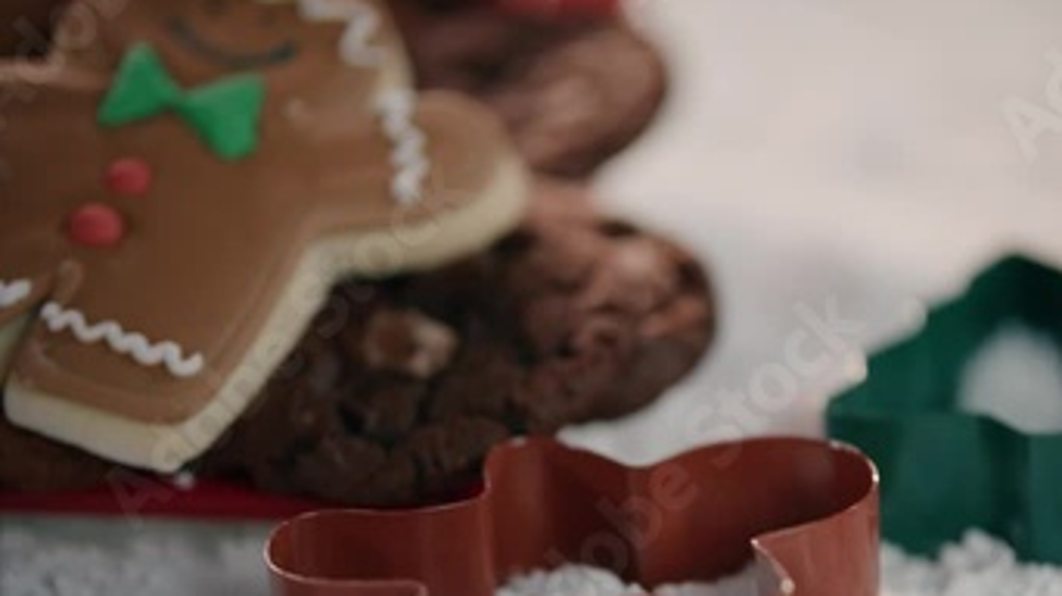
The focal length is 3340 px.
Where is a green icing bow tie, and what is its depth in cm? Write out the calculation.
Pixel: (194, 107)
Opposite edges: (110, 85), (259, 122)
Size in pixels = √((259 - 110)² + (122 - 85)²) = 154 px
Real size ≈ 2.3 cm
Depth = focal length · real size / size in pixels = 3340 · 2.3 / 154 = 49.9 cm
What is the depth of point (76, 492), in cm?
47.9
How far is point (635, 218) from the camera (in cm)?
53.0
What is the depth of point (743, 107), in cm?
58.2
